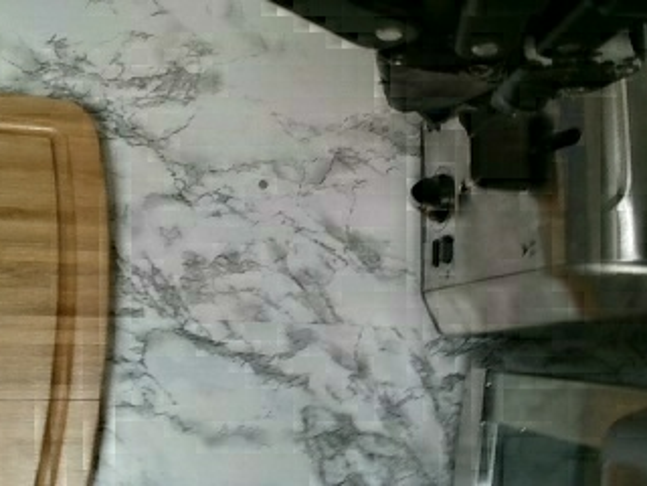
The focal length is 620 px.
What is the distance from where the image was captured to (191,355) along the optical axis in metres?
0.375

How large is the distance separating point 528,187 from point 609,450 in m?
0.116

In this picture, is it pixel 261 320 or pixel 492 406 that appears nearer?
pixel 492 406

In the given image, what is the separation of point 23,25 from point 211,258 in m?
0.181

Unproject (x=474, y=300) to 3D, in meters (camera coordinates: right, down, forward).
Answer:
(0.079, 0.030, 0.327)

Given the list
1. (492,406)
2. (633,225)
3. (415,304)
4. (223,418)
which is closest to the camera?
(633,225)

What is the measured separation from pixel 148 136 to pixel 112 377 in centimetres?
14.5

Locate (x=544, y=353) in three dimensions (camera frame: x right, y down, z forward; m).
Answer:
(0.151, 0.075, 0.423)

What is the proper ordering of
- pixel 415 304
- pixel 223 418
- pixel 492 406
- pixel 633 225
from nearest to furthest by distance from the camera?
pixel 633 225 → pixel 492 406 → pixel 223 418 → pixel 415 304

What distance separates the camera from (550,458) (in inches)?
14.15

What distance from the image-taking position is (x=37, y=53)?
1.255 feet

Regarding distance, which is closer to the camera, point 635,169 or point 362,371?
point 635,169

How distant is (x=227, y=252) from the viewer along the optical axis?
1.273 ft

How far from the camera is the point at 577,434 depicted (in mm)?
276

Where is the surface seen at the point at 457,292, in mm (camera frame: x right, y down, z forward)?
(74, 27, 340)

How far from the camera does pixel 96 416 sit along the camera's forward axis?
1.126ft

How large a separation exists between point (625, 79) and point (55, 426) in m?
0.324

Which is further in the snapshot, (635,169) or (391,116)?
(391,116)

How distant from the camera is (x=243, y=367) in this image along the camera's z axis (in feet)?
1.248

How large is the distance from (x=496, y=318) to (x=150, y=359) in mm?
199

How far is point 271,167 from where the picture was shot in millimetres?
402

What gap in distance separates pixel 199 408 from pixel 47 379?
0.084 m

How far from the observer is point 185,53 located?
15.80 inches
